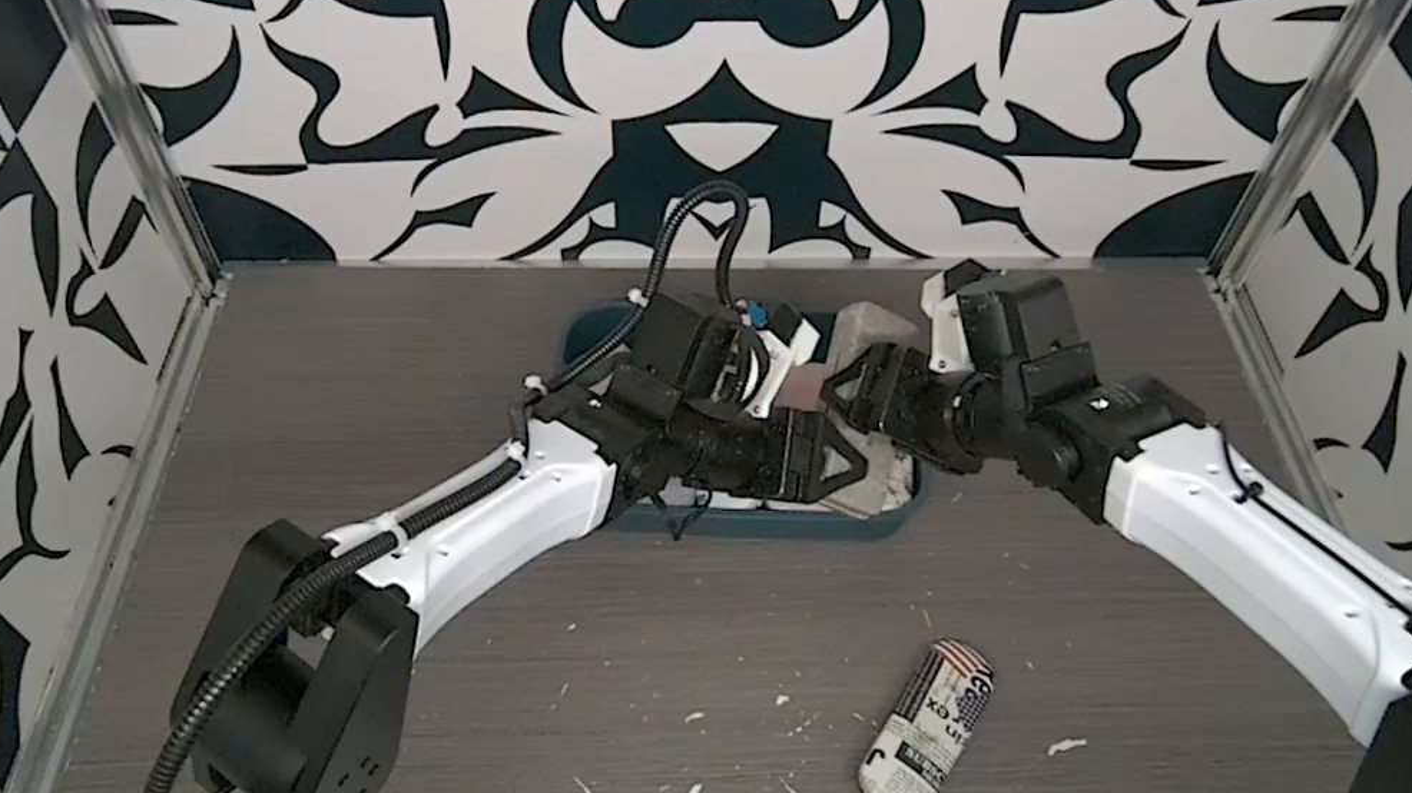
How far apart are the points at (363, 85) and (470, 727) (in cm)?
63.4
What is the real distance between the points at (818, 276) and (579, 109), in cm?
33.4
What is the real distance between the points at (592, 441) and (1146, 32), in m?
0.754
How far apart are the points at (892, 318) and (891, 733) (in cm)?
33.0
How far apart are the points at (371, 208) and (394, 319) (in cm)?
12.9
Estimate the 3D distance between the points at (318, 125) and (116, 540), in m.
0.462
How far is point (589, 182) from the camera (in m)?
1.192
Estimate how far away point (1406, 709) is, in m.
0.441
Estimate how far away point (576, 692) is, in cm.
92.5
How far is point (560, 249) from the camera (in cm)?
127.1
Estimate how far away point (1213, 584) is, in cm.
55.7
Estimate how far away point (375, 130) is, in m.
1.138
